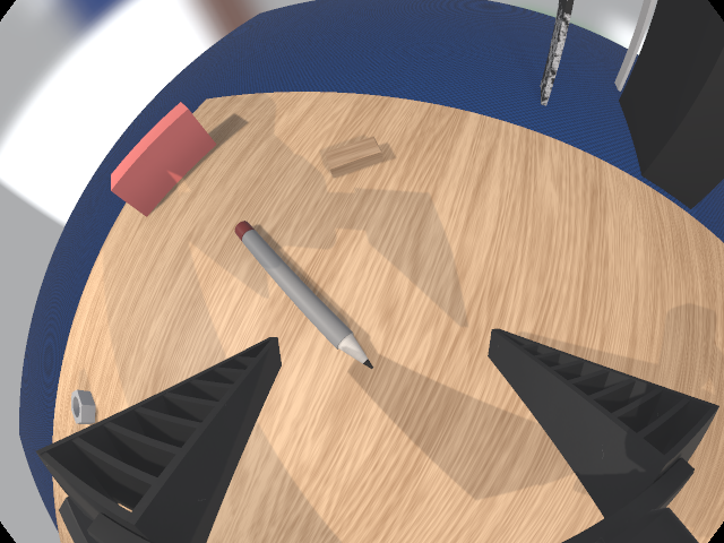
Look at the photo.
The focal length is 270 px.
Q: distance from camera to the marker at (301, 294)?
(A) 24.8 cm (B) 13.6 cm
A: (B)
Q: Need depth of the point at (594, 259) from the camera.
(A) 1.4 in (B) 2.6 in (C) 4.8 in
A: (C)
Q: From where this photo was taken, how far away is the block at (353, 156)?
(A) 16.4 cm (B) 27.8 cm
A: (A)
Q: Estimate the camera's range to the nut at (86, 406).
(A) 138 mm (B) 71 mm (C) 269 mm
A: (A)
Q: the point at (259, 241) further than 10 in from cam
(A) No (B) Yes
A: (A)
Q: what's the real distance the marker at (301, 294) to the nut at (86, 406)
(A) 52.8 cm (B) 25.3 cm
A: (B)
